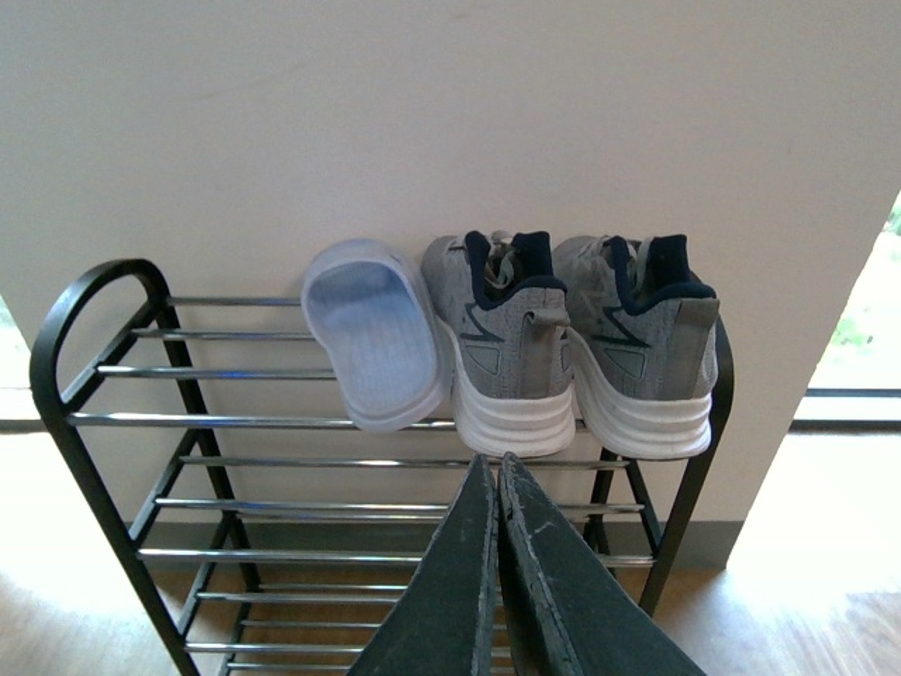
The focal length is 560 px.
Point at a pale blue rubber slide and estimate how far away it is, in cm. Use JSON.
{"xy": [363, 299], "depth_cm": 48.4}
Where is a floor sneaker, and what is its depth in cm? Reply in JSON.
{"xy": [642, 316], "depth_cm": 32.7}
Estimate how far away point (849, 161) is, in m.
0.509
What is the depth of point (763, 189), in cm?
52.2
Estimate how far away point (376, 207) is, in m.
0.526
